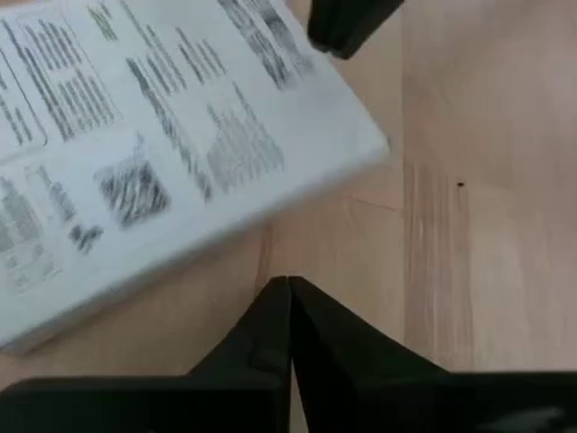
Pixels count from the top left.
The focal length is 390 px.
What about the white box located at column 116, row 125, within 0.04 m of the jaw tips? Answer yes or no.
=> No.
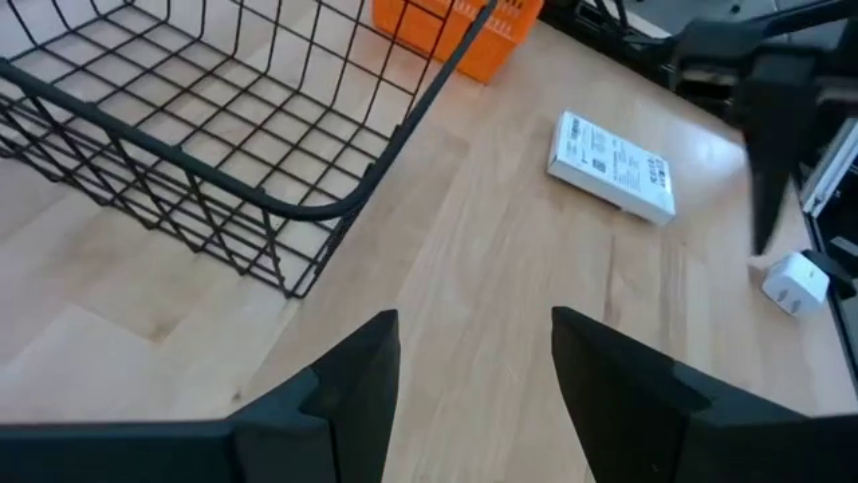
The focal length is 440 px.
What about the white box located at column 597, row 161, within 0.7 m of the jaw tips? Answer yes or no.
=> Yes.
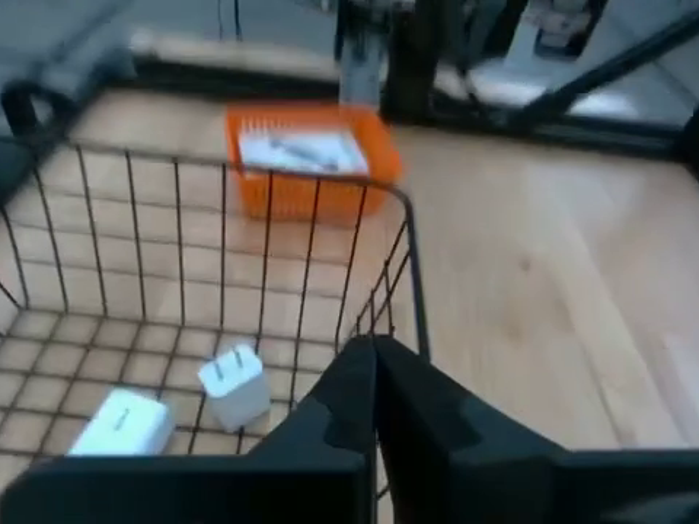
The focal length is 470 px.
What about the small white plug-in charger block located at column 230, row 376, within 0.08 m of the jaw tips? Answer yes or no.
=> No.
